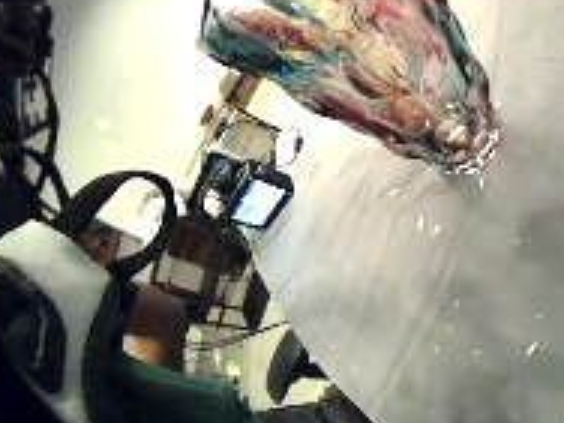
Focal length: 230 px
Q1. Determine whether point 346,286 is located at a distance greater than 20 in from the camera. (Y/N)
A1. N

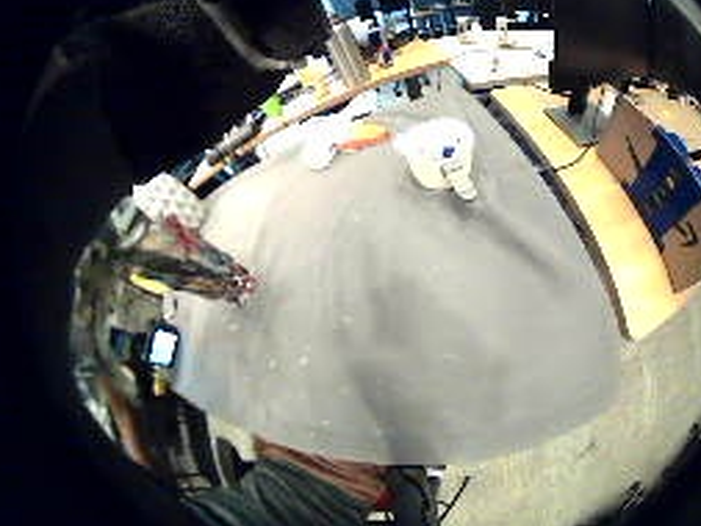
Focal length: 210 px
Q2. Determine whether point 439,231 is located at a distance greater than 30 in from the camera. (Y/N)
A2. N

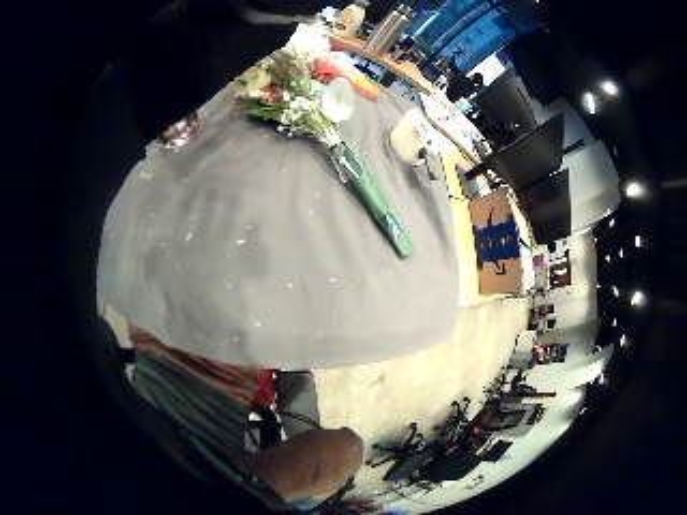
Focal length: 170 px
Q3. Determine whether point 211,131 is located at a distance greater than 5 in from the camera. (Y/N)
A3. Y

